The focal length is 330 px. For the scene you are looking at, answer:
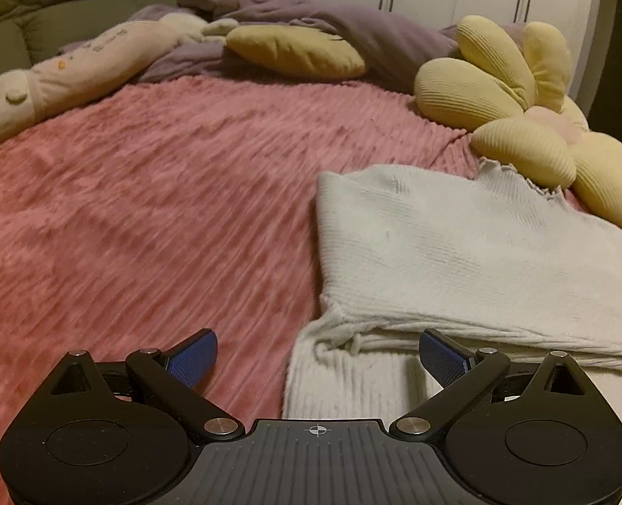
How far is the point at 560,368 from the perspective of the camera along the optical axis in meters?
0.074

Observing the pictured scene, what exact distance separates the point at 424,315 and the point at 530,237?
0.509 feet

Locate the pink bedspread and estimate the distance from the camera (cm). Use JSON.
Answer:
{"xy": [142, 209], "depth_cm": 24.3}

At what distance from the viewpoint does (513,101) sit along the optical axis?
0.437m

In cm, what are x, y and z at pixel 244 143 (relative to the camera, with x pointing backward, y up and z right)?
(-33.6, 11.8, -7.2)

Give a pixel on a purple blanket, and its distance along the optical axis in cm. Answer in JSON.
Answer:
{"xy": [358, 35], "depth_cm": 55.4}

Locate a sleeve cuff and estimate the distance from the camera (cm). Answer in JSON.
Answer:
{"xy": [345, 339], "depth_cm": 15.9}

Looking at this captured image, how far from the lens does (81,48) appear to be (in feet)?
1.437

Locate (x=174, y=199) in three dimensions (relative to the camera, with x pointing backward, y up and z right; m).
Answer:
(-0.258, 0.045, -0.115)

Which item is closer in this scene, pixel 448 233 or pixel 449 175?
pixel 448 233

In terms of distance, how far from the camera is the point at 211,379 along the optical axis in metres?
0.148

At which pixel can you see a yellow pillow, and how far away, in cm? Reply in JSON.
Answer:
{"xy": [293, 51], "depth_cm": 52.5}

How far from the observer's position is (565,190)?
0.340 metres

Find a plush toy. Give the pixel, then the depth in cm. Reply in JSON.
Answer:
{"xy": [62, 77], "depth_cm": 38.7}

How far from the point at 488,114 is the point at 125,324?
52.7cm

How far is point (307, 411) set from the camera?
0.429ft

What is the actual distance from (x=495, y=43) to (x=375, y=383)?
23.32 inches

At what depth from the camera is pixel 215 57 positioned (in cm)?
58.2

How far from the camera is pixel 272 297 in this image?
19.5 cm

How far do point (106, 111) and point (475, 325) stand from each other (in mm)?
575

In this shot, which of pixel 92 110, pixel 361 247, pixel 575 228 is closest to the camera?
pixel 361 247

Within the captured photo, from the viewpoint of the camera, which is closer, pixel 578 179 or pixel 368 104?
pixel 578 179
